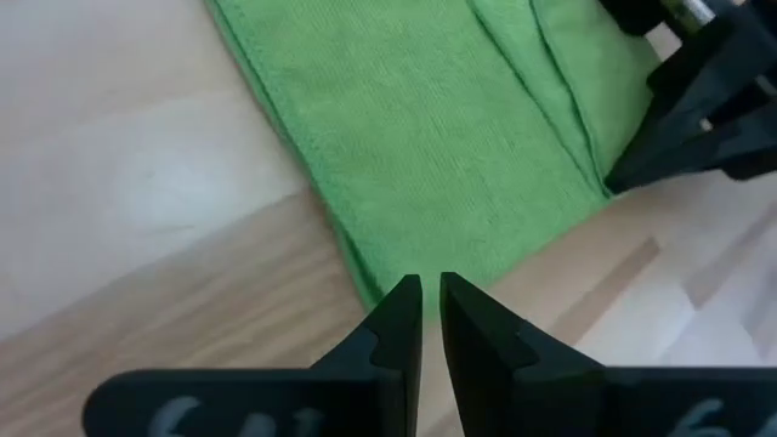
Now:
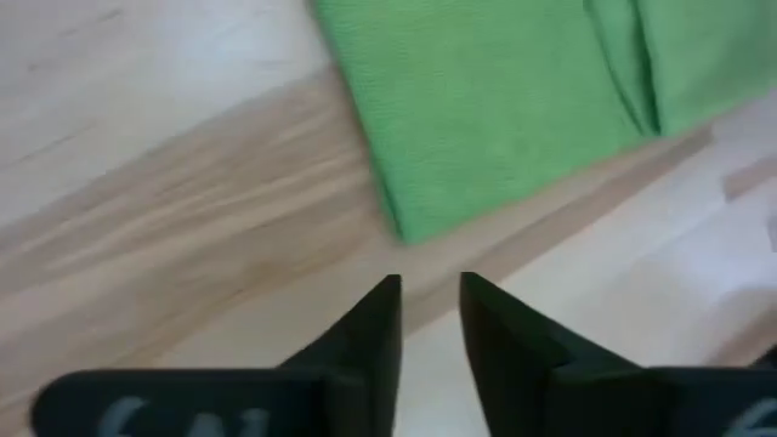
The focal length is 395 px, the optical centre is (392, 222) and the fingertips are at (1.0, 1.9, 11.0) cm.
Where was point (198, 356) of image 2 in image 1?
out of view
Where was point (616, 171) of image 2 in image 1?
[588, 284]
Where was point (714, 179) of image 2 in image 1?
[676, 286]
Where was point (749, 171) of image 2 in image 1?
[706, 275]
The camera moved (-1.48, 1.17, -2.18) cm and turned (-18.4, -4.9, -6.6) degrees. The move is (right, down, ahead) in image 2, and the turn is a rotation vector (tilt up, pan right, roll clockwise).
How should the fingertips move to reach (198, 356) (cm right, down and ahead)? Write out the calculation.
Match in image 1: out of view, so can't triangulate
Depth: about 13.4 cm
Right of the camera = (x - centre x) * depth / focal length = (198 - 392) * 13.4 / 395 = -6.6 cm
Down from the camera = (y - centre y) * depth / focal length = (356 - 222) * 13.4 / 395 = 4.5 cm
Offset = (right, down, depth) - fingertips = (-6.6, 4.5, 13.4) - (1.0, 1.9, 11.0) = (-7.6, 2.6, 2.4) cm
Is that point where the fingertips would close? no
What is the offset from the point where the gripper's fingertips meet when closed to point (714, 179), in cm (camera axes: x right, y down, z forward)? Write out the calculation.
Match in image 1: (676, 286)
Lens distortion: small, but the parallax is too slight for a reliable depth
Depth: about 20.3 cm
Right of the camera: about 16.8 cm
Down from the camera: about -2.3 cm
Offset = (right, down, depth) - fingertips = (16.8, -2.3, 20.3) - (1.0, 1.9, 11.0) = (15.8, -4.2, 9.3) cm
Is that point where the fingertips would close? no
